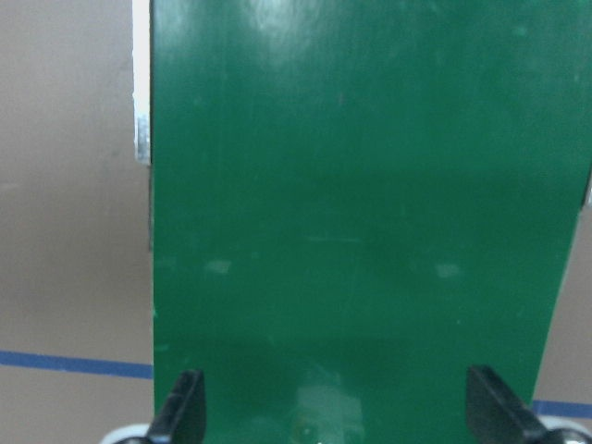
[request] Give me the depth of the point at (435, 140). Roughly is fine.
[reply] Approximately 15 cm.
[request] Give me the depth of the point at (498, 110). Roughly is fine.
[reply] Approximately 14 cm.
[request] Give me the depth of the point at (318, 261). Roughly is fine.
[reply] Approximately 16 cm.
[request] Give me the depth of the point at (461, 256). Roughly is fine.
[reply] Approximately 16 cm.
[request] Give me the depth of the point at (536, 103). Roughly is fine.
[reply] Approximately 14 cm.
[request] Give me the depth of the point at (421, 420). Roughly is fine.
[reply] Approximately 17 cm.
